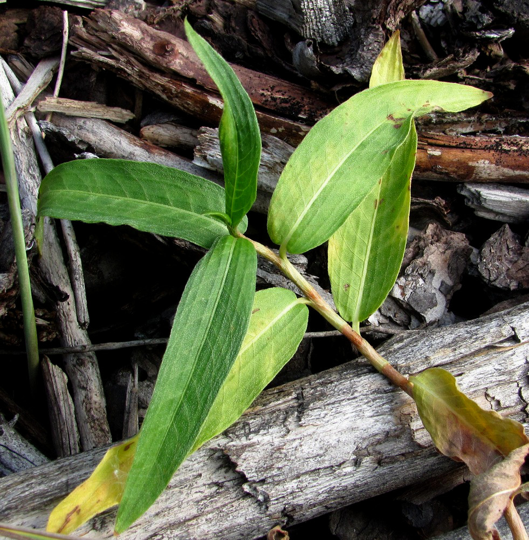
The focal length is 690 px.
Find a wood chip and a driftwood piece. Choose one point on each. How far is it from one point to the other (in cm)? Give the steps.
Wood chip: at (84, 109), depth ≈ 25.6 cm
Driftwood piece: at (191, 65), depth ≈ 25.2 cm
Offset in the image plane ≈ 4.2 cm
Depth offset = 25.6 − 25.2 = 0.4 cm
Total distance = √(offset in the image plane² + depth offset²) = √(4.2² + 0.4²) = 4.2 cm
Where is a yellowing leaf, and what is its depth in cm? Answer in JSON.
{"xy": [375, 221], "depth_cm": 21.8}
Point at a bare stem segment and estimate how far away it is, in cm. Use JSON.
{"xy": [334, 316], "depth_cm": 21.5}
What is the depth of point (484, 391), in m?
0.21
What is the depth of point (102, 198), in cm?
19.8
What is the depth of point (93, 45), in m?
0.25
